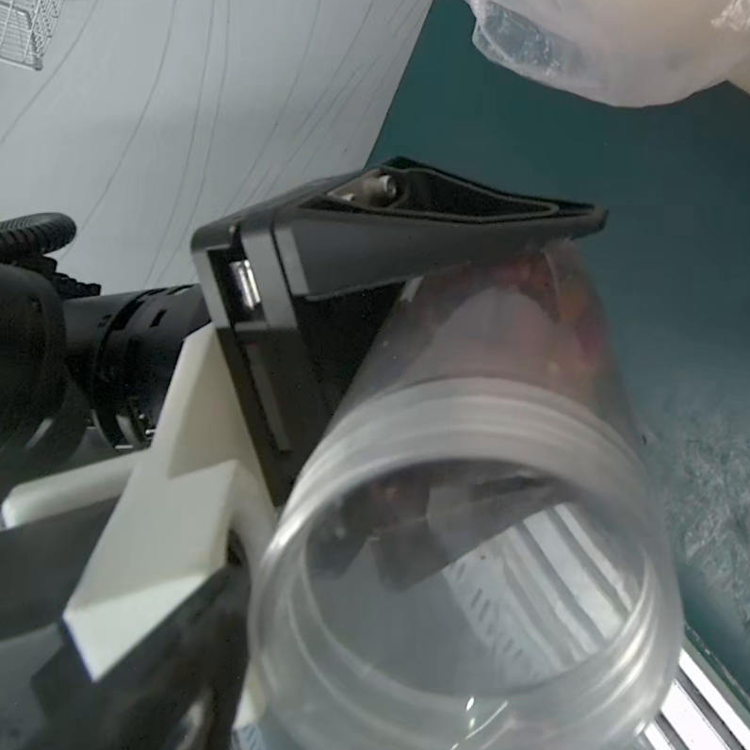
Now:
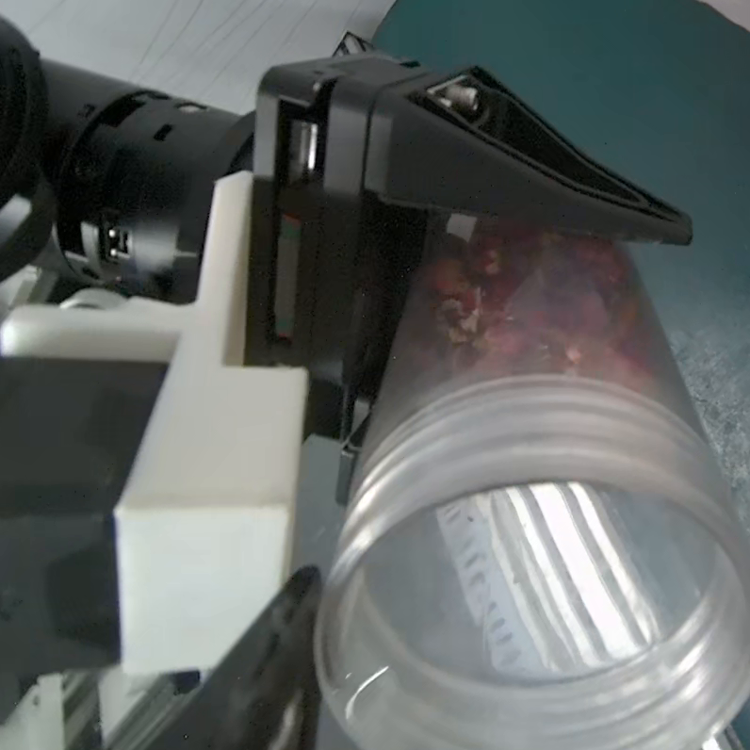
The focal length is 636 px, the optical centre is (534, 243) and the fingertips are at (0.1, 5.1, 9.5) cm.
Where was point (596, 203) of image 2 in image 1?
[504, 226]
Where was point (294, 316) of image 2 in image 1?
[285, 428]
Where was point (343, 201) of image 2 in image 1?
[281, 313]
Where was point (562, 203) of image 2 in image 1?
[471, 238]
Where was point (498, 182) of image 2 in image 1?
[410, 243]
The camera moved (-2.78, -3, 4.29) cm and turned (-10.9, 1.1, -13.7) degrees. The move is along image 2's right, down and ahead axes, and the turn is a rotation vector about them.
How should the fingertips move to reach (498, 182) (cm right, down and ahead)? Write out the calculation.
In image 1: (410, 243)
Lens distortion: small
Without the rotation = (410, 243) rotated by (10.9, -1.1, 13.7) degrees = (413, 89)
Parallax in y = 89 − 182 = -93 px
Pixels from centre = 89 − 243 = -154 px
Depth = (focal length × move down − pixels from centre × move ahead) / parallax = (636 × (-3) − (-154) × 4.29) / (-93) = (-1908 − (-660.66)) / (-93) = -1247.34 / (-93) = 13.4 cm
Right of the camera = (x − centre x) × depth / focal length = (498 − 534) × 13.4 / 636 = -0.8 cm
Down from the camera = (y − centre y) × depth / focal length = (182 − 243) × 13.4 / 636 = -1.3 cm
Offset = (right, down, depth) − fingertips = (-0.8, -1.3, 13.4) − (0.1, 5.1, 9.5) = (-0.9, -6.4, 3.9) cm
Would the fingertips close on that exact spot? no
